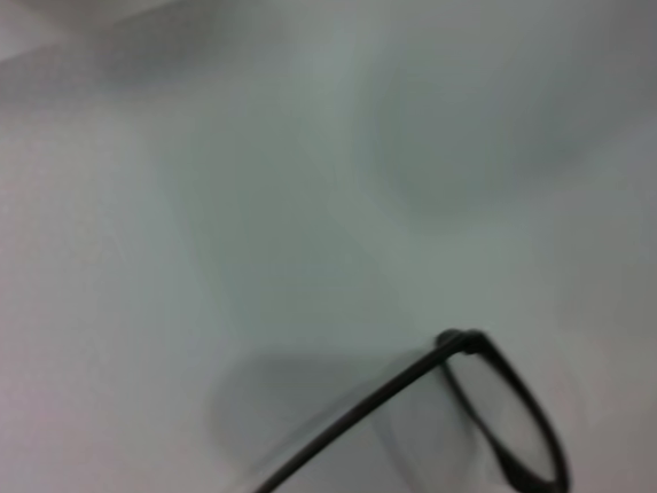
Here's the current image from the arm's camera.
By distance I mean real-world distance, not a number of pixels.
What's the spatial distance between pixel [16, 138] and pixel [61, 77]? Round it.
2 cm
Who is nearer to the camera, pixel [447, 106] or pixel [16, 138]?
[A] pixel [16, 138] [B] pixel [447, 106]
A
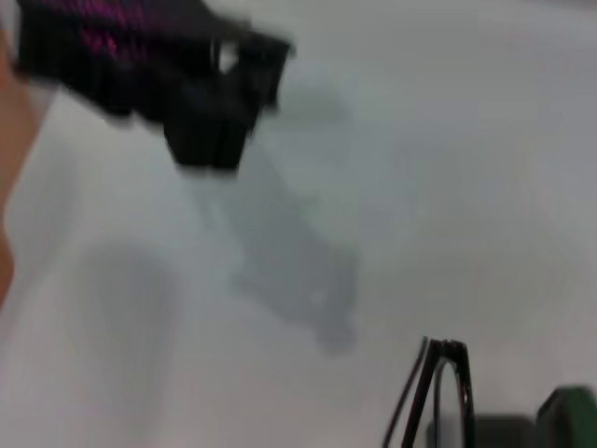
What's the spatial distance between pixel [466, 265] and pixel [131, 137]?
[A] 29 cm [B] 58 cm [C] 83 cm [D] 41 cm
A
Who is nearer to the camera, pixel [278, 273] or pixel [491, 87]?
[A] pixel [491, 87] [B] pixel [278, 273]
B
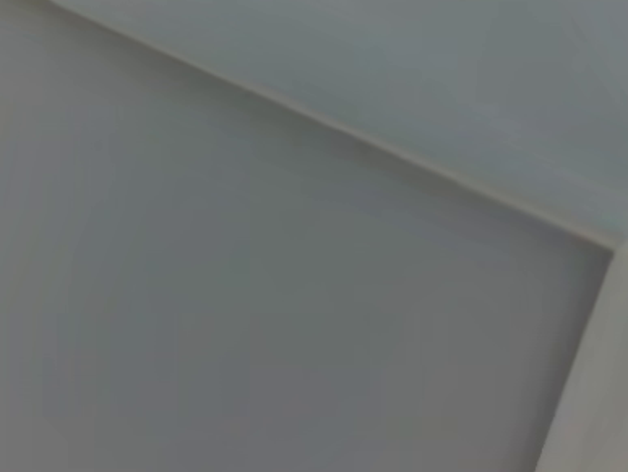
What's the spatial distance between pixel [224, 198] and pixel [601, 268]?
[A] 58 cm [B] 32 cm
B
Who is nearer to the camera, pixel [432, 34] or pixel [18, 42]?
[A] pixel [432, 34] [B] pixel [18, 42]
A
